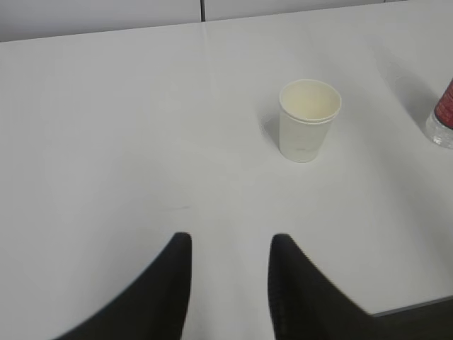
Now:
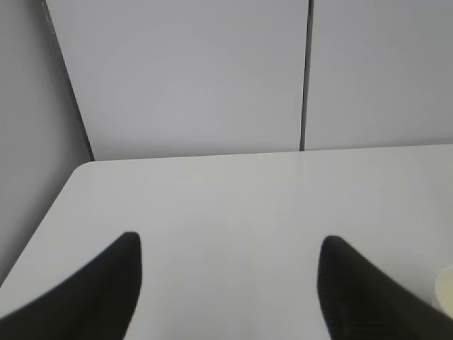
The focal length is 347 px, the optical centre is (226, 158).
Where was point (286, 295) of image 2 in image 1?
[187, 129]
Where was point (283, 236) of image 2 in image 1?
[186, 91]
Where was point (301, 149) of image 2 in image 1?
[202, 19]
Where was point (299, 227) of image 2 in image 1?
[199, 82]
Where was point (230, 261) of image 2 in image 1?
[142, 112]
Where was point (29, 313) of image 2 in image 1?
on the gripper
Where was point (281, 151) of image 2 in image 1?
[185, 23]
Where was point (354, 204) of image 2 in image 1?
[244, 62]
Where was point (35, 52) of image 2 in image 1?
out of view
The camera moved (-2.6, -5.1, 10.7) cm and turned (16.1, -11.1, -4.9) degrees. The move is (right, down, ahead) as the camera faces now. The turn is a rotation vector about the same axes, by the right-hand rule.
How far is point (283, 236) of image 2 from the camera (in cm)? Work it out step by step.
Same point in image 1: (186, 91)
Lens distortion: small
Without the rotation = (186, 91) rotated by (-16.1, 11.1, 4.9) degrees = (256, 189)
Parallax in y = 189 - 236 = -47 px
Pixels from centre = 189 - 158 = 31 px
Depth = (focal length * move down - pixels from centre * move ahead) / parallax = (347 * (-5.1) - 31 * 10.7) / (-47) = (-1769.7 - 331.7) / (-47) = -2101.4 / (-47) = 44.7 cm
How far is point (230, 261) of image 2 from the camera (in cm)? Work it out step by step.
Same point in image 1: (142, 112)
Lens distortion: small
Without the rotation = (142, 112) rotated by (-16.1, 11.1, 4.9) degrees = (211, 206)
Parallax in y = 206 - 261 = -55 px
Pixels from centre = 206 - 158 = 48 px
Depth = (focal length * move down - pixels from centre * move ahead) / parallax = (347 * (-5.1) - 48 * 10.7) / (-55) = (-1769.7 - 513.6) / (-55) = -2283.3 / (-55) = 41.5 cm
